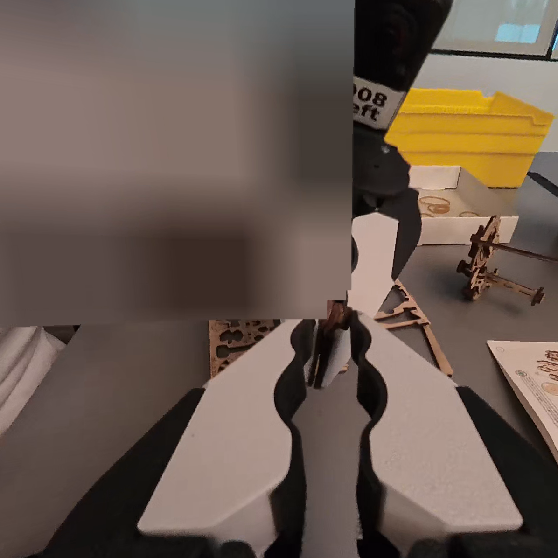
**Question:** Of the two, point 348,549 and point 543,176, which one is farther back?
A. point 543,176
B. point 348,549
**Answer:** A

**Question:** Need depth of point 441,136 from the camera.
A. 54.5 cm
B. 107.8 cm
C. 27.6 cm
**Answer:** A

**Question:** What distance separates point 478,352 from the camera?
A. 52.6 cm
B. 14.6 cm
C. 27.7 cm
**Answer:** C

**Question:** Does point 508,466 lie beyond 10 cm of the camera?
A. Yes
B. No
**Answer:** B

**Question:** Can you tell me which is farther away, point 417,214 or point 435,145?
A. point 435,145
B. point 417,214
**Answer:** A

